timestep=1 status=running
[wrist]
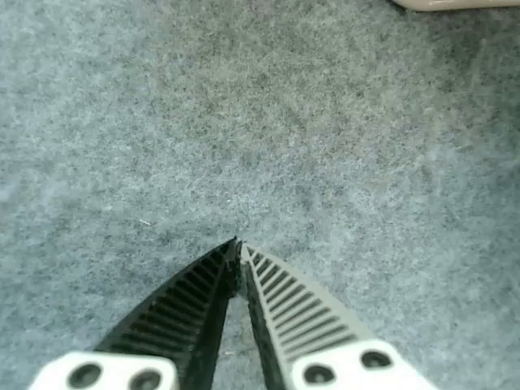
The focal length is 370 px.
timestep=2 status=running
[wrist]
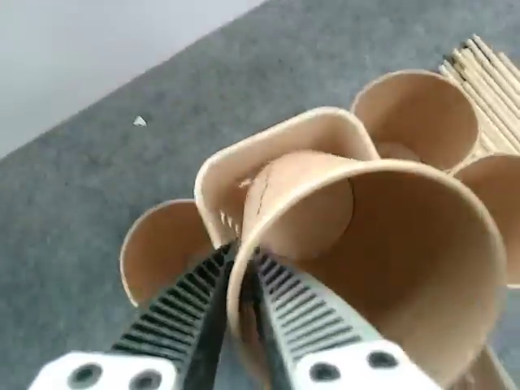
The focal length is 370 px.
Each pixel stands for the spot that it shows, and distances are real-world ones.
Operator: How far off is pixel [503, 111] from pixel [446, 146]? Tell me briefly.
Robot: approx 8.9 centimeters
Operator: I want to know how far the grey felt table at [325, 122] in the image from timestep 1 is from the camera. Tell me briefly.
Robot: About 13.7 centimeters from the camera.
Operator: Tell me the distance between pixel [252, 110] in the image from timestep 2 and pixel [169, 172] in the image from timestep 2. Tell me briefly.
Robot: About 9.4 centimeters apart.
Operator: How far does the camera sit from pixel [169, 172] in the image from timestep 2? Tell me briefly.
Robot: 33.0 centimeters, roughly.
